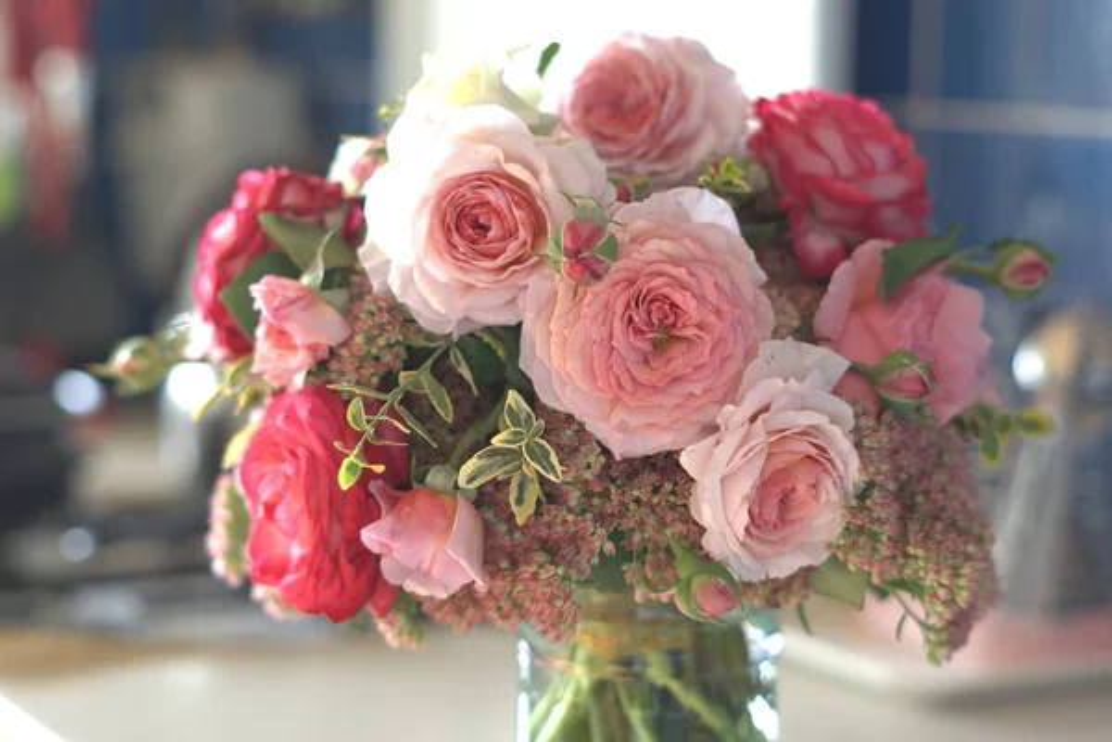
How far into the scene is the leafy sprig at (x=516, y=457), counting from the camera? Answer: 0.883 m
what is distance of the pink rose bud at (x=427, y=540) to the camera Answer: 0.890 m
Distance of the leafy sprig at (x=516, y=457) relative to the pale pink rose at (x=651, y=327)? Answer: 0.067 m
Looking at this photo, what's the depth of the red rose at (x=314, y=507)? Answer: 0.894 m
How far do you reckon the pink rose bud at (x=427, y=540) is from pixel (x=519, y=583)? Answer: 0.037 m
